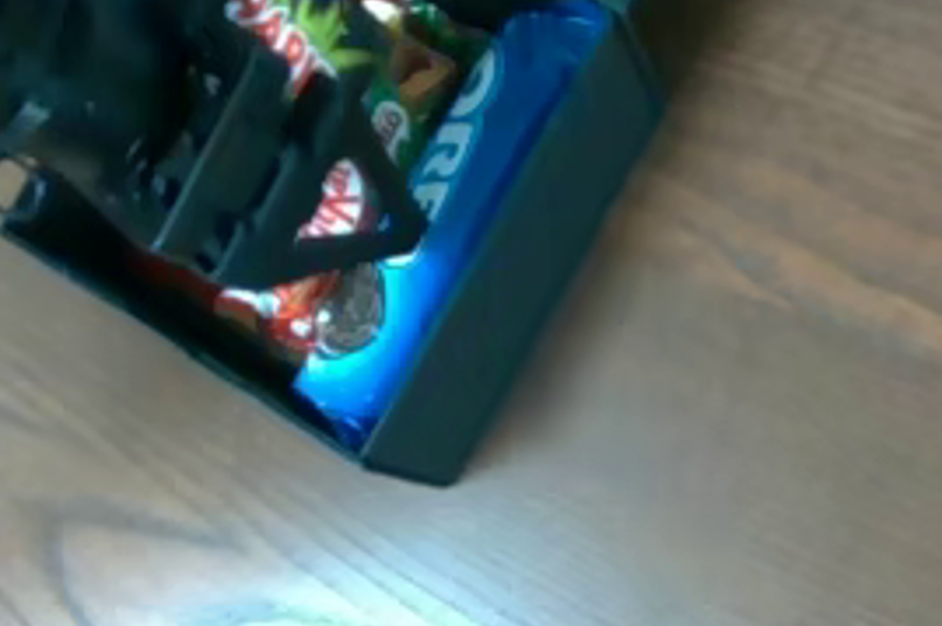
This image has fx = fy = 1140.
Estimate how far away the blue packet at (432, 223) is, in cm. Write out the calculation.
Physical size ≈ 16.7 cm
Endpoints: (325, 410), (560, 1)
Size in the image = √((560 - 325)² + (410 - 1)²) = 472 px
Distance from the camera = focal length · physical size / size in the image = 1140 · 16.7 / 472 = 40.3 cm
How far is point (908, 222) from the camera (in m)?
0.42
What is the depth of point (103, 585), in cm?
49.9
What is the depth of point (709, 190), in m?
0.45
